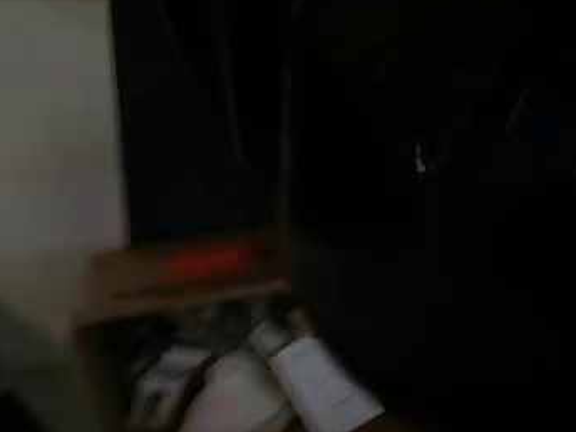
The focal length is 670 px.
Find the depth of point (108, 246). Answer in m.
Answer: 0.797 m
Tell me how far into the scene point (76, 20) sits, measured from the camera. Answer in m.
Answer: 0.682 m
In this picture, how far from the camera is point (169, 236) (m)?
Answer: 0.804 m
Compute the depth of point (153, 329) in camera coordinates. Answer in m.
Answer: 0.779 m
Does the gap between the lens and point (158, 332) exceed 2 m? Yes or no?
Answer: No
